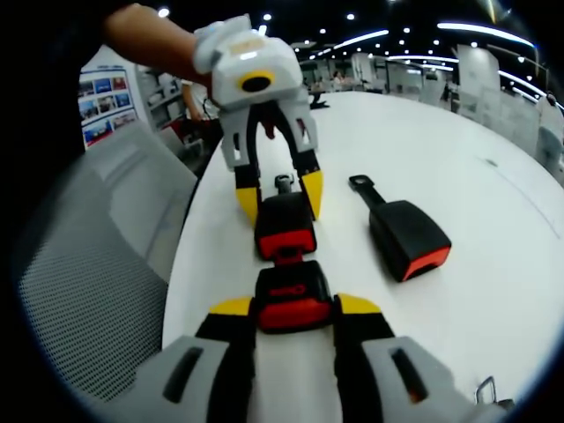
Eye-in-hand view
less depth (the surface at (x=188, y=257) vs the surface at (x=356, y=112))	the surface at (x=188, y=257)
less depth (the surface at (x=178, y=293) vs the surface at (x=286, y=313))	the surface at (x=286, y=313)
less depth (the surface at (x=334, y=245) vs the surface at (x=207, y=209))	the surface at (x=334, y=245)
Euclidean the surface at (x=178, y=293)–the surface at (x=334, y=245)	16cm
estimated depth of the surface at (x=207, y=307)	14cm
